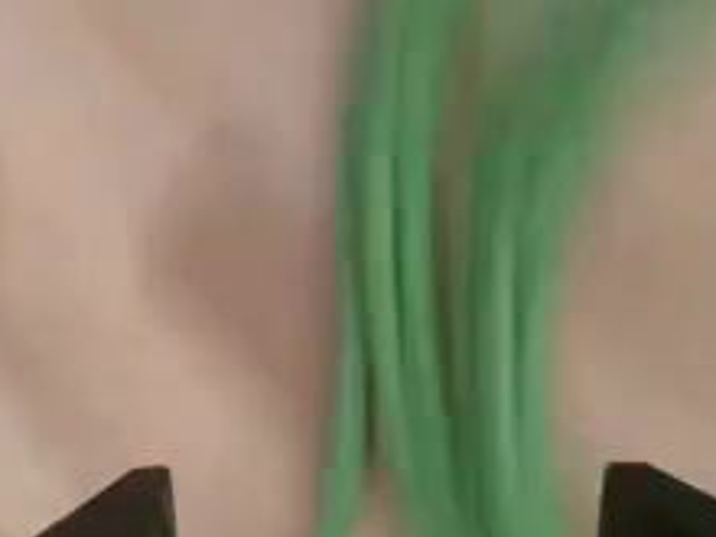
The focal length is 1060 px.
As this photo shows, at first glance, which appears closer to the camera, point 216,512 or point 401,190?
point 401,190

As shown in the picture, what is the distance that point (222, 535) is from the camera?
9.11 inches

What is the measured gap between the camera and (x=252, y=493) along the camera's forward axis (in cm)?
22.6

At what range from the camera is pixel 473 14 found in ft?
0.618

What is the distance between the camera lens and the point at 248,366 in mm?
220

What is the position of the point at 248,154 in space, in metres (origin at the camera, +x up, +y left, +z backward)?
(0.022, 0.022, -0.210)

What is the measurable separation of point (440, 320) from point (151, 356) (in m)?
0.067

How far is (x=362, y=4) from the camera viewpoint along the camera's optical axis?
196 millimetres

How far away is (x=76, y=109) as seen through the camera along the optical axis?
0.223 m

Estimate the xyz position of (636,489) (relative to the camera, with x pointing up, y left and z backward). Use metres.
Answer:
(-0.021, -0.026, -0.098)

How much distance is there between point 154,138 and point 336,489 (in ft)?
0.268

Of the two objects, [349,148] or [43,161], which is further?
[43,161]

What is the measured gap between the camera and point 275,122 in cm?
20.7

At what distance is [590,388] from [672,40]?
0.203ft

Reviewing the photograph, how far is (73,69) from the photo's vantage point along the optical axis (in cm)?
22.2

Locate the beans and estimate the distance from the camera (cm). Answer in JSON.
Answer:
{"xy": [506, 268], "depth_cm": 19.4}

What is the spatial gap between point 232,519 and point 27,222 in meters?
0.080

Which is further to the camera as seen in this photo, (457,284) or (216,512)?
(216,512)
